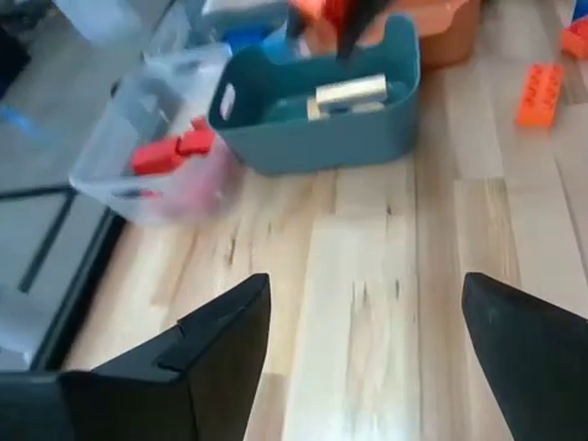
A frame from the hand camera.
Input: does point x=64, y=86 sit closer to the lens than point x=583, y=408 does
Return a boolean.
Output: false
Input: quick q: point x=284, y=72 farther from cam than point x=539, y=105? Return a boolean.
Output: true
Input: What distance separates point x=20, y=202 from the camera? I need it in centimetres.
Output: 219.0 centimeters
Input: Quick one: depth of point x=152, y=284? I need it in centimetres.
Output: 40.9 centimeters
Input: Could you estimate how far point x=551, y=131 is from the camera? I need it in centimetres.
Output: 34.8 centimeters
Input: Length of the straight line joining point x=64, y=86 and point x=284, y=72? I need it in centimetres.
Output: 289.1 centimeters
